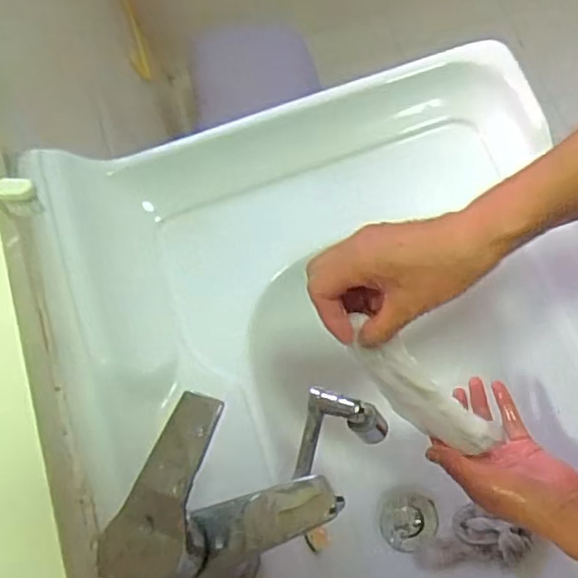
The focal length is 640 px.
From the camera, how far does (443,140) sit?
685 millimetres

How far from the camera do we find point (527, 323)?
0.602 metres

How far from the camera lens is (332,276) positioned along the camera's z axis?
42.5 centimetres

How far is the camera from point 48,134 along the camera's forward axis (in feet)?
5.655

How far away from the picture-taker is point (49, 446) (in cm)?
51.4

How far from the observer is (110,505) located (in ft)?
1.689

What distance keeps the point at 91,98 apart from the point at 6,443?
1.601 m

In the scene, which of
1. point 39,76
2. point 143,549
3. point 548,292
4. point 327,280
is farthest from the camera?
point 39,76

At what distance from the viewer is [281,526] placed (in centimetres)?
41.1

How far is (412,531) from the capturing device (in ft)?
2.054

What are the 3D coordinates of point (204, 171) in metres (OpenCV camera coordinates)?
(-0.076, -0.110, 0.692)

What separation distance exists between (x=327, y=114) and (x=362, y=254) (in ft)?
0.996

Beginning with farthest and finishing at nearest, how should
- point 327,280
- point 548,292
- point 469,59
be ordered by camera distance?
point 469,59 → point 548,292 → point 327,280

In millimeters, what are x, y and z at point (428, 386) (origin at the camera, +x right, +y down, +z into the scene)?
(113, 79, 507)

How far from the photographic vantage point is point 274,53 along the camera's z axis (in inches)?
70.94

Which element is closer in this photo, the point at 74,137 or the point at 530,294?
the point at 530,294

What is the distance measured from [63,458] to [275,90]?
152.1 centimetres

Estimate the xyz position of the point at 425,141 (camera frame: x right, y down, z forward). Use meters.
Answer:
(0.145, -0.151, 0.687)

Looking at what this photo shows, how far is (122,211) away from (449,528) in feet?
1.486

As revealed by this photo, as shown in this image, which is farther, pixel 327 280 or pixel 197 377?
pixel 197 377

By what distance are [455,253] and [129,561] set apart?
26.9cm

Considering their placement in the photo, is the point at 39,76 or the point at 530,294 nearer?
the point at 530,294

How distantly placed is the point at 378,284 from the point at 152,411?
273mm
